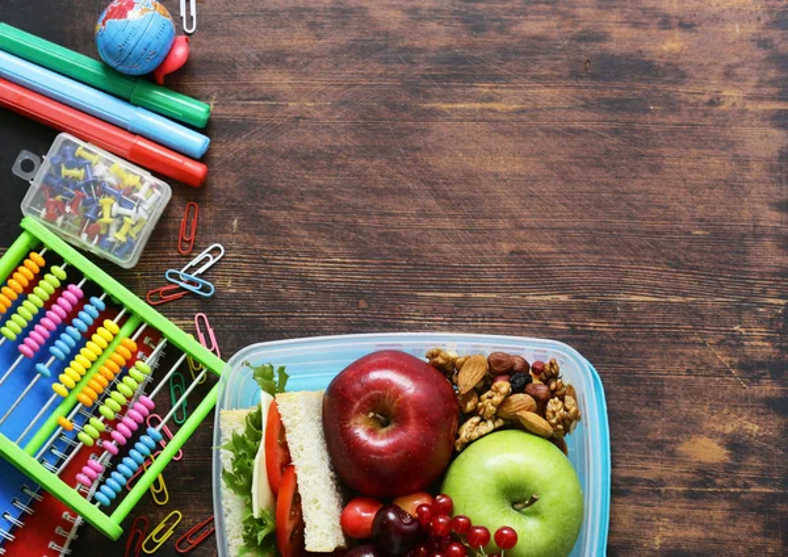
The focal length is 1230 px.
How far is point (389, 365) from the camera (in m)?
0.607
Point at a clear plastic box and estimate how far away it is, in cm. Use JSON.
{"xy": [93, 199], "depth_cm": 66.3}
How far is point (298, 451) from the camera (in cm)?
61.3
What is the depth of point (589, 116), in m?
0.677
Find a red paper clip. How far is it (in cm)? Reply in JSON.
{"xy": [188, 230], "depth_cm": 67.7}
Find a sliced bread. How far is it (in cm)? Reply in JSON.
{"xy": [313, 469], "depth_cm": 61.3}
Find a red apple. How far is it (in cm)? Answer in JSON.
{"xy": [389, 423], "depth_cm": 60.7}
